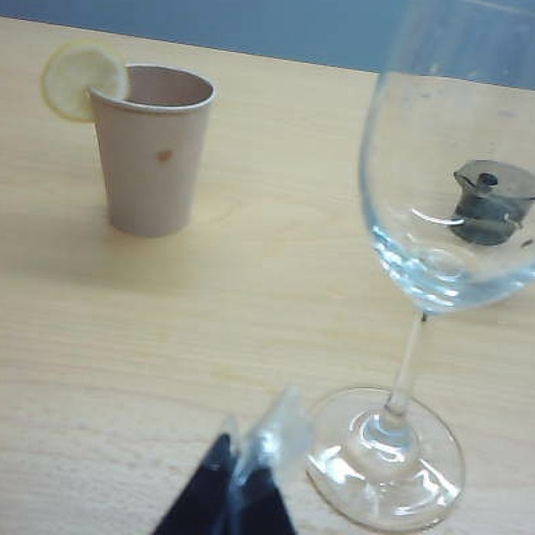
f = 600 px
Is a small rightward camera yaw a good way to centre the goblet? yes
Numbering the items starting from the image's right edge, which gets number 1, the beige cup or the goblet? the goblet
